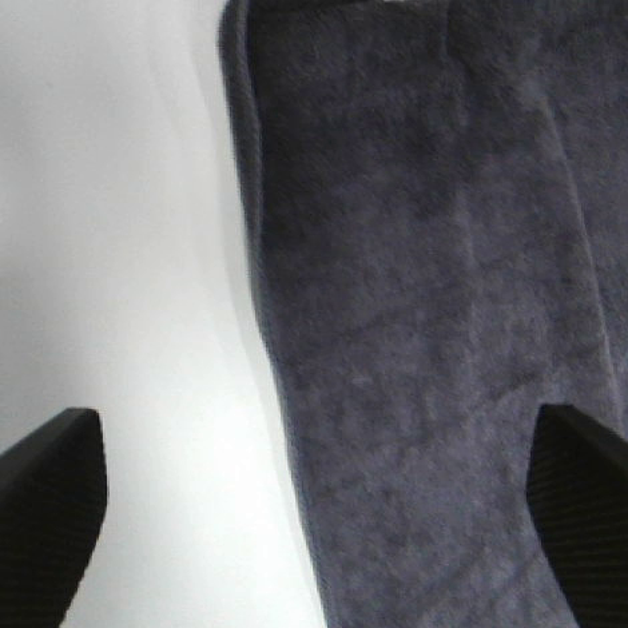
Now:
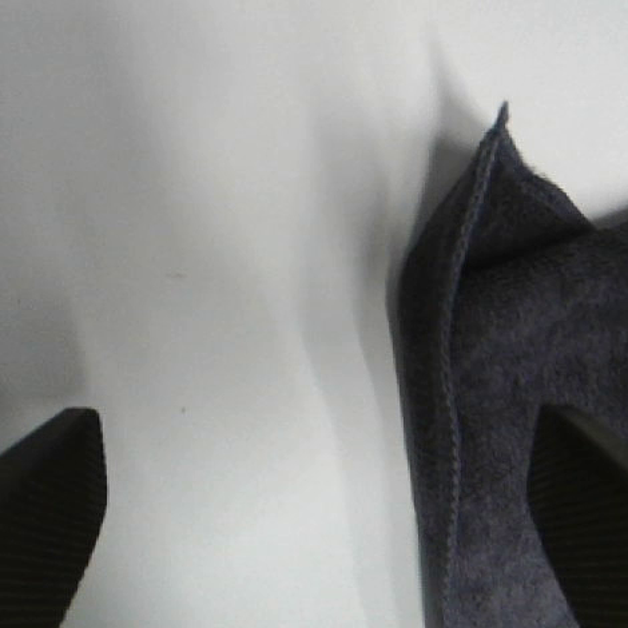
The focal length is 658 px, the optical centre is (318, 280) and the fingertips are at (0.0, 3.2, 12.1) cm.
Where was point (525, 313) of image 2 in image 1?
[321, 51]
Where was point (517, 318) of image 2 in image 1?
[315, 55]
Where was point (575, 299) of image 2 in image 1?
[362, 48]
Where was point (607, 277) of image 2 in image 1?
[385, 29]
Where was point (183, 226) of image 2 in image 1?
out of view
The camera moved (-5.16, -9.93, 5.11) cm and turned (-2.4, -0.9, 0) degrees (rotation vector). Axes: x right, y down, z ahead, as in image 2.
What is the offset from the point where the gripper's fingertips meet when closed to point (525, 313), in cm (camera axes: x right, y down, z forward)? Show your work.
Match in image 1: (321, 51)
Lens distortion: small
Corrected for the turn = (321, 51) rotated by (2.4, 0.9, 0) degrees = (331, 20)
Shift in y = 20 − 313 = -293 px
Pixels from centre = 20 − 280 = -260 px
Depth = (focal length × move down − pixels from centre × move ahead) / shift = (658 × (-9.93) − (-260) × 5.11) / (-293) = (-6533.94 − (-1328.6)) / (-293) = -5205.34 / (-293) = 17.8 cm
Right of the camera = (x − centre x) × depth / focal length = (525 − 318) × 17.8 / 658 = 5.6 cm
Down from the camera = (y − centre y) × depth / focal length = (313 − 280) × 17.8 / 658 = 0.9 cm
Offset = (right, down, depth) − fingertips = (5.6, 0.9, 17.8) − (0.0, 3.2, 12.1) = (5.6, -2.3, 5.7) cm
Would closing now pinch that exact spot? no
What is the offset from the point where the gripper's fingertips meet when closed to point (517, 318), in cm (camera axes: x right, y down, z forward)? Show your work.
Match in image 1: (315, 55)
Lens distortion: small
Corrected for the turn = (315, 55) rotated by (2.4, 0.9, 0) degrees = (325, 24)
Shift in y = 24 − 318 = -294 px
Pixels from centre = 24 − 280 = -256 px
Depth = (focal length × move down − pixels from centre × move ahead) / shift = (658 × (-9.93) − (-256) × 5.11) / (-294) = (-6533.94 − (-1308.16)) / (-294) = -5225.78 / (-294) = 17.8 cm
Right of the camera = (x − centre x) × depth / focal length = (517 − 318) × 17.8 / 658 = 5.4 cm
Down from the camera = (y − centre y) × depth / focal length = (318 − 280) × 17.8 / 658 = 1.0 cm
Offset = (right, down, depth) − fingertips = (5.4, 1.0, 17.8) − (0.0, 3.2, 12.1) = (5.4, -2.2, 5.7) cm
Would closing now pinch that exact spot? no
